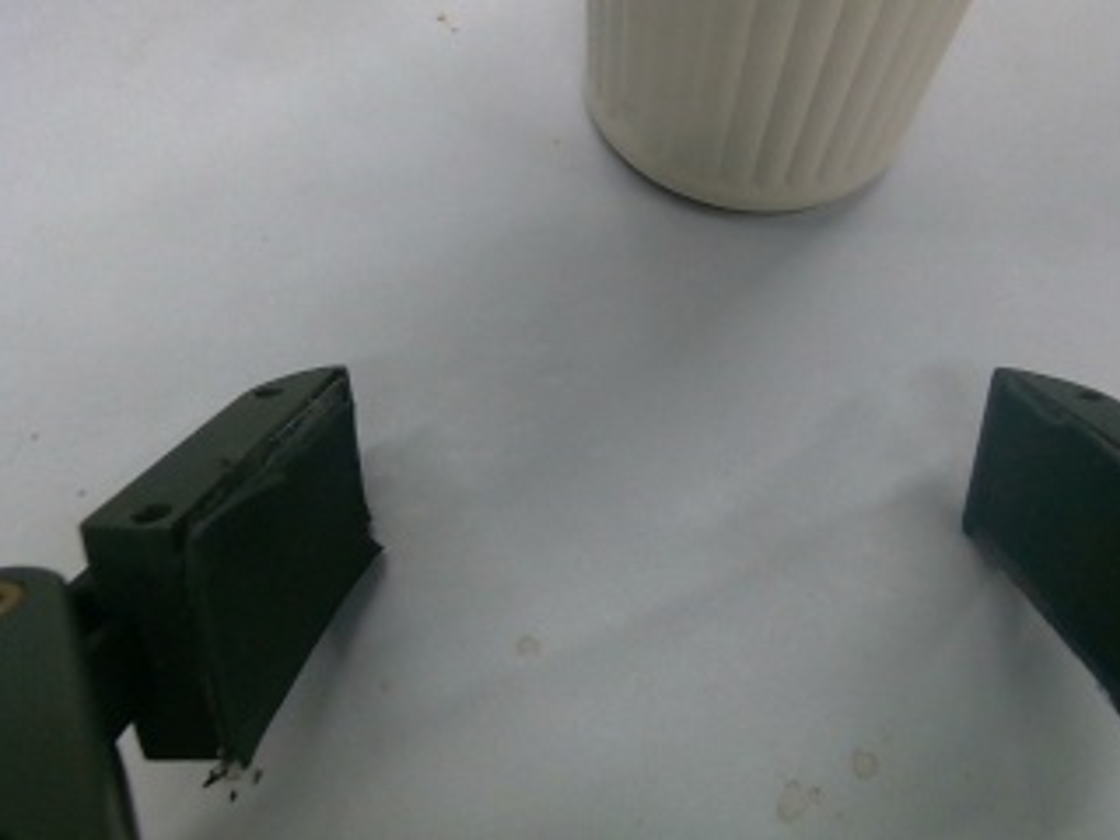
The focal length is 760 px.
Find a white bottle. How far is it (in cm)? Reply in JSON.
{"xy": [757, 96], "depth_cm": 10.5}
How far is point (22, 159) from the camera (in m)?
0.13
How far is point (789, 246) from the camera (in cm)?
12.3
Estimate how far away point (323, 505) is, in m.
0.08
